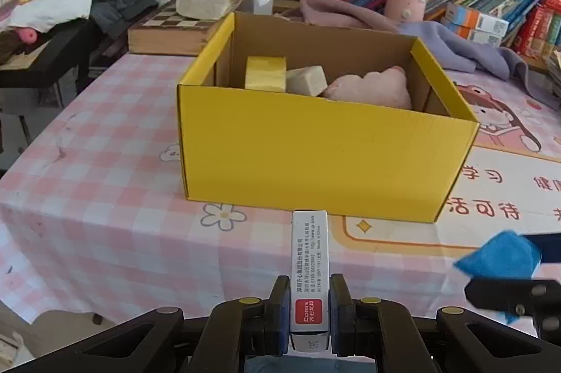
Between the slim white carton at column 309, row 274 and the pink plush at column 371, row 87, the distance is 33.0 cm.
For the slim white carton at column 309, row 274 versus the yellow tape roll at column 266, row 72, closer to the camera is the slim white carton.
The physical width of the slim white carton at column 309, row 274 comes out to 1.4 cm.
